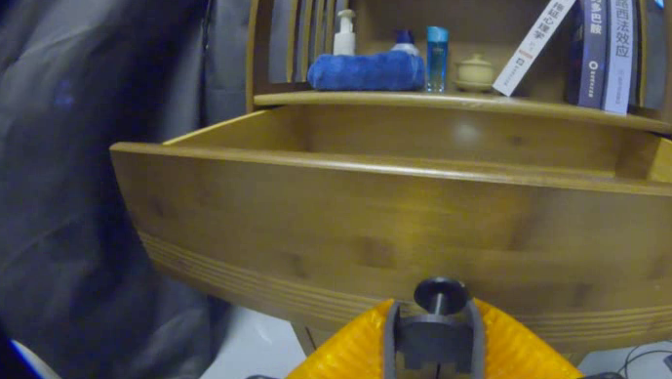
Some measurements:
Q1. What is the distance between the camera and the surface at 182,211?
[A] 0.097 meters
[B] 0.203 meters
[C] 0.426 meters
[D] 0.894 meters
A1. B

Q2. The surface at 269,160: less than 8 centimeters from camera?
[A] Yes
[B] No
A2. B

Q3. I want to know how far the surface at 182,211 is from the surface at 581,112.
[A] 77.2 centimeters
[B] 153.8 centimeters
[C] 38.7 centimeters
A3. C

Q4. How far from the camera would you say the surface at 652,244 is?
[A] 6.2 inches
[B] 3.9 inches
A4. B

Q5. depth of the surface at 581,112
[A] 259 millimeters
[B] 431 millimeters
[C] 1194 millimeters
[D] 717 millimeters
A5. A

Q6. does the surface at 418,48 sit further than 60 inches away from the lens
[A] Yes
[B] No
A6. B

